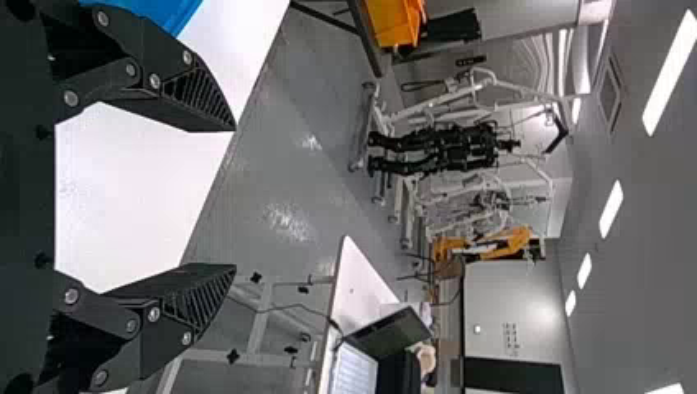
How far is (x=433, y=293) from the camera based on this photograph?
559.9 cm

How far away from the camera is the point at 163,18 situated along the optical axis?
1.282ft

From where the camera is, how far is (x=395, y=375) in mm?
1229

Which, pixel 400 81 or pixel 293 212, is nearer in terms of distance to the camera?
pixel 293 212

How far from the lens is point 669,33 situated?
3.205 m

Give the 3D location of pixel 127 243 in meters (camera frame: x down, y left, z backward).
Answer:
(0.055, 0.257, -0.402)

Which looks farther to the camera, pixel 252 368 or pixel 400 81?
pixel 400 81

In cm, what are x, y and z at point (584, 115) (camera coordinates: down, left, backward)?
(-122.8, -354.5, -543.0)

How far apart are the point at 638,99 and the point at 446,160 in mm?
2448

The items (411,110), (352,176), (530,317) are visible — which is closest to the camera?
(352,176)

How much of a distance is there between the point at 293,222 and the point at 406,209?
273.0 cm

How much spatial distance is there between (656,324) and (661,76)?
8.606ft

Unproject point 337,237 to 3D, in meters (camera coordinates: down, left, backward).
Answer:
(0.330, 0.123, -2.824)

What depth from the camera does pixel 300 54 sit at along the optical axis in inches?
97.97

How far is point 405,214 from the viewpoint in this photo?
4.679m

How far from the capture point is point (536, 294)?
7305 millimetres

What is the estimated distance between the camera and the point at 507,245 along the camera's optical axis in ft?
19.677

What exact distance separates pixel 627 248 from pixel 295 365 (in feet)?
16.307

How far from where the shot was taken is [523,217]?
6.052m

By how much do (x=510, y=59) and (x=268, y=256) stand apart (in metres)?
4.378

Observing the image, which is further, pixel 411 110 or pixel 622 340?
pixel 622 340

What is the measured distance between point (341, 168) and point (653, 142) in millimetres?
3280

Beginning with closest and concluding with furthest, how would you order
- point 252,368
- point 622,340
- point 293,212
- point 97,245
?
point 97,245 → point 252,368 → point 293,212 → point 622,340
